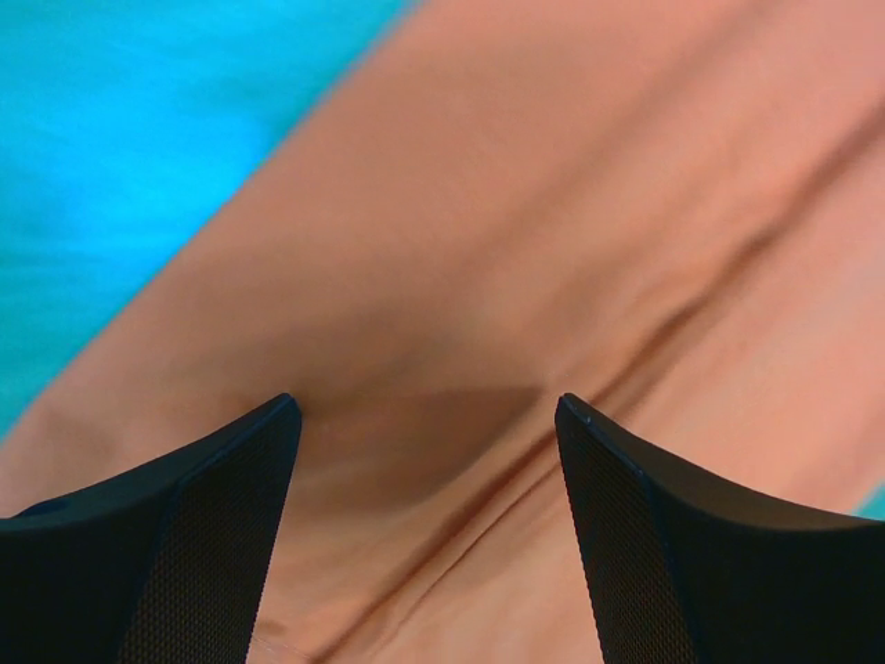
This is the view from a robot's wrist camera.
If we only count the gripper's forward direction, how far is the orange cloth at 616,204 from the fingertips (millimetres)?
43 mm
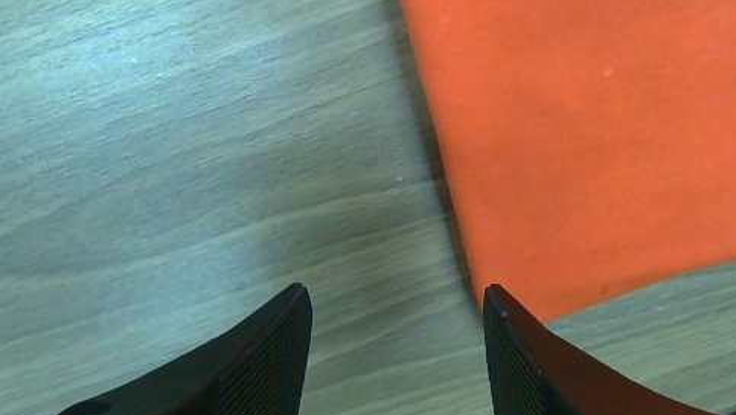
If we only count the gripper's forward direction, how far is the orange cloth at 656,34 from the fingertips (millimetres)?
67 mm
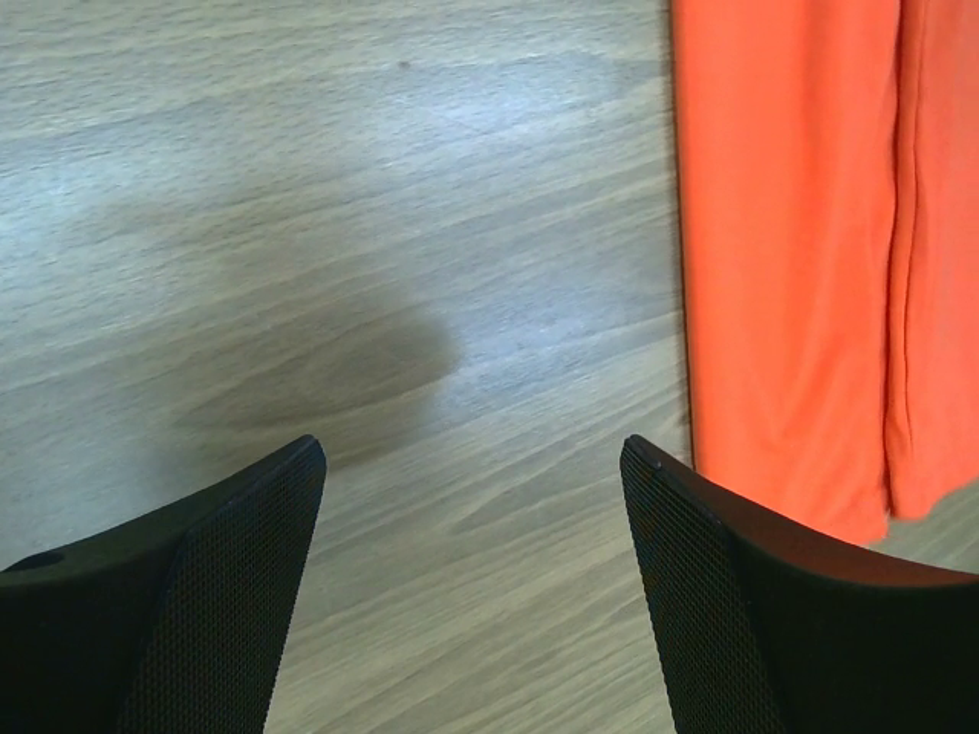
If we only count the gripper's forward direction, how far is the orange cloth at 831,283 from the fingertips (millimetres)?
108 mm
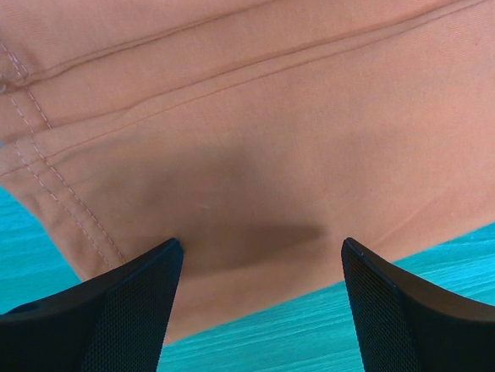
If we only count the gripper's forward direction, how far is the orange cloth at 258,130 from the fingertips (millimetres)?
30 mm
